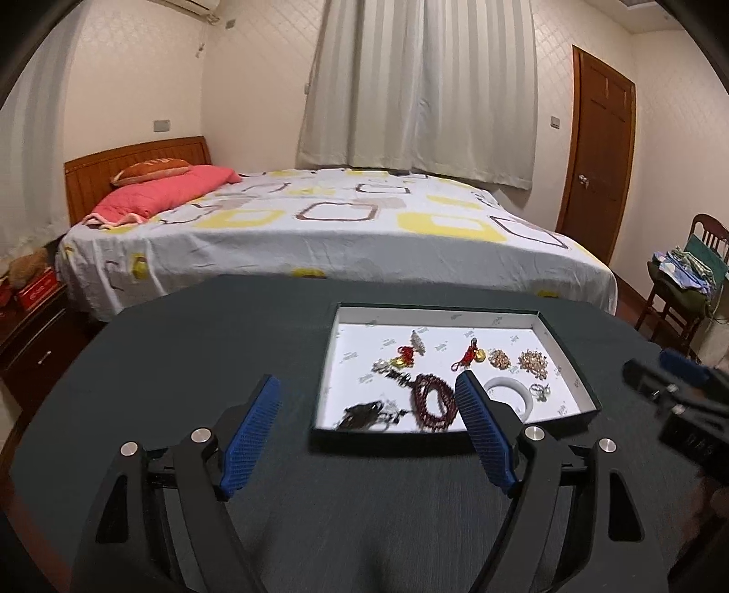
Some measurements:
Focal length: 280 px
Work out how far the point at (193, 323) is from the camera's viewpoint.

405 millimetres

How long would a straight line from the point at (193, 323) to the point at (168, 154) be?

1716 millimetres

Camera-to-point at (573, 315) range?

488 millimetres

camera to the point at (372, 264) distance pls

591 millimetres

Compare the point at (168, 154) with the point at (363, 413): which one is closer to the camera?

The point at (363, 413)

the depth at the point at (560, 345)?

335 millimetres

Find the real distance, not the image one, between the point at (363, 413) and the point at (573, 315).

511 millimetres

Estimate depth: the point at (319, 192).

1021 millimetres

